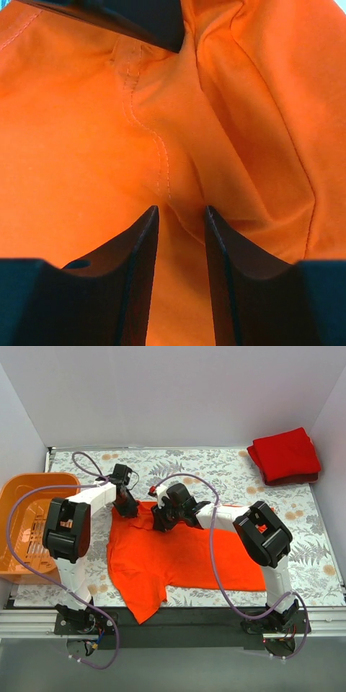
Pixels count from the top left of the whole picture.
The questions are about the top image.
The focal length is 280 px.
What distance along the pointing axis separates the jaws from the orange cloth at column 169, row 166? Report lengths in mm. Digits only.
25
